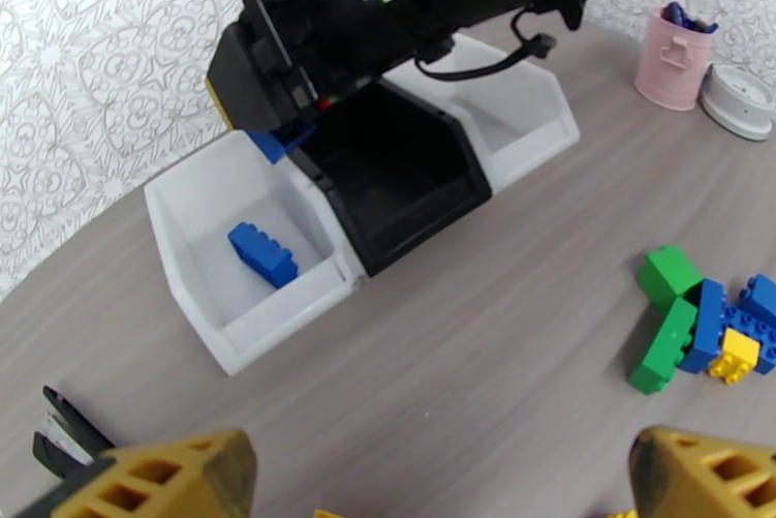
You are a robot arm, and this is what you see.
Under 30 centimetres from my fingertips to the yellow lego located at (739,349)? Reply YES or NO.
YES
Under 10 centimetres from my fingertips to the blue lego located at (262,253)? Reply YES or NO.
NO
Under 8.1 centimetres from my fingertips to the green lego located at (655,371)? Reply YES or NO.
NO
